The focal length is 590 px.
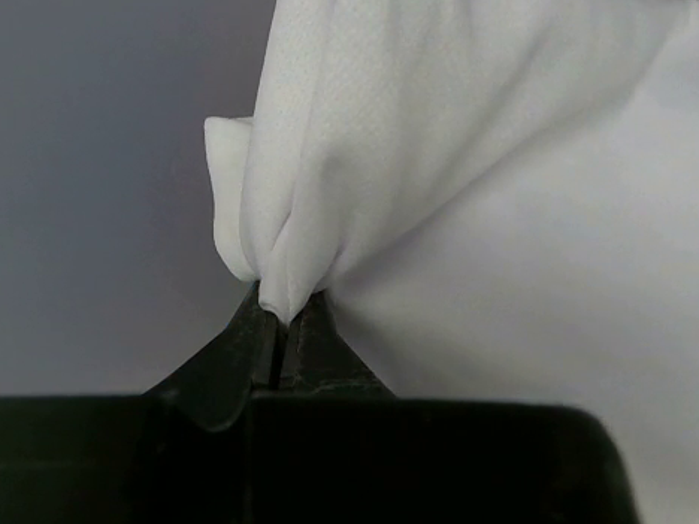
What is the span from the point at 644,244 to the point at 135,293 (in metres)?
0.22

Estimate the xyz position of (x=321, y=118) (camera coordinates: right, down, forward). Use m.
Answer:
(-0.006, -0.031, 0.125)

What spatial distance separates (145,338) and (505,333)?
0.596 ft

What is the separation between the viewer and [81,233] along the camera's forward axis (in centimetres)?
23.5

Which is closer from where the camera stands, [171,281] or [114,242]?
[114,242]

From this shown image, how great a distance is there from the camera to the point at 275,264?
12.5 cm

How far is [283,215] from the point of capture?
0.420 feet

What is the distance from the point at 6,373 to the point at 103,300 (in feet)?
0.16

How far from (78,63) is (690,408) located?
252mm

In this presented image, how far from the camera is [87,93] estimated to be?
0.697ft

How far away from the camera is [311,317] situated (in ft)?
0.38

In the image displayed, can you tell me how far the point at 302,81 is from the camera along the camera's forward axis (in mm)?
130

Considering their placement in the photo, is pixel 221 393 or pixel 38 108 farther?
pixel 38 108

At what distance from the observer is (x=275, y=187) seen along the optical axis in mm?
128

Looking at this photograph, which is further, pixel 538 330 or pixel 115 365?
pixel 115 365

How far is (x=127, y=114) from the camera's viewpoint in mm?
232

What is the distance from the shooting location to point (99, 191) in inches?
9.25

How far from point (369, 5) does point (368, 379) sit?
8.6 centimetres

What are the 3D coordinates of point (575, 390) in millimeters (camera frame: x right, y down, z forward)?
(79, 45, 213)

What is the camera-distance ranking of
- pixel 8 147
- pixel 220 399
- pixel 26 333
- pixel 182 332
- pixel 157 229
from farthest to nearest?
pixel 182 332 > pixel 157 229 > pixel 26 333 > pixel 8 147 > pixel 220 399

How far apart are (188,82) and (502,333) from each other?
0.556 ft

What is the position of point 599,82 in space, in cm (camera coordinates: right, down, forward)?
(8.1, -5.8, 19.2)

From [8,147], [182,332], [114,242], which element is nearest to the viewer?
[8,147]
